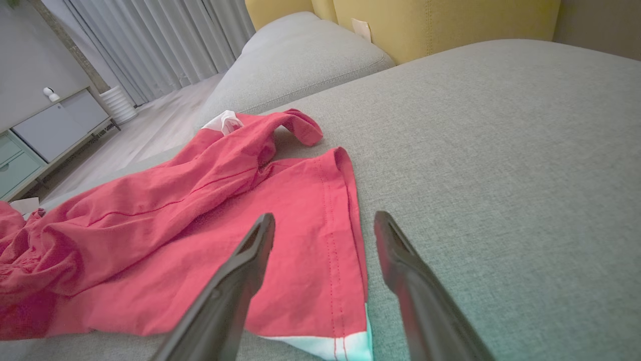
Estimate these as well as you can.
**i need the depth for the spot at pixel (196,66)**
3269 mm.

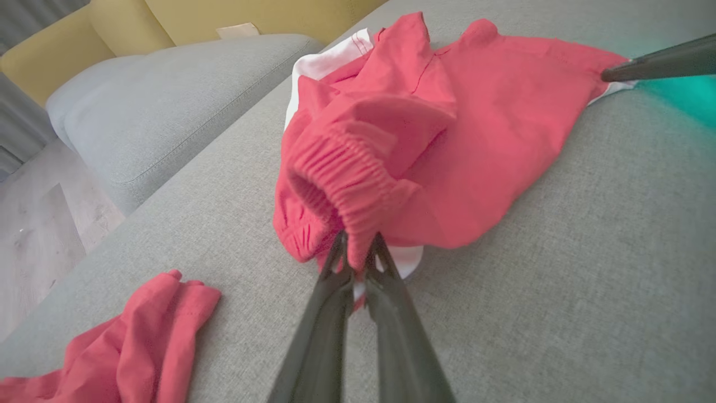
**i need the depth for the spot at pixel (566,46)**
226 mm.

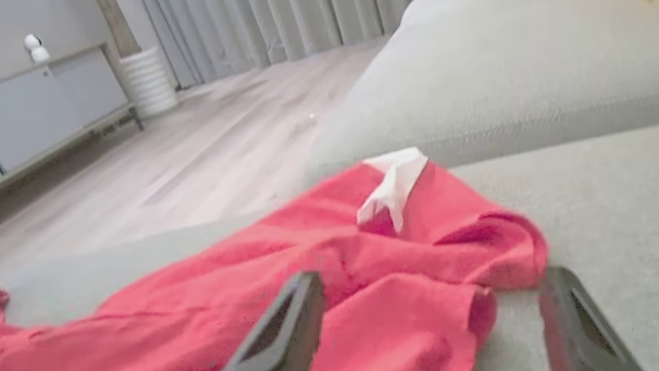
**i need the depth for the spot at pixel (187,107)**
3557 mm.

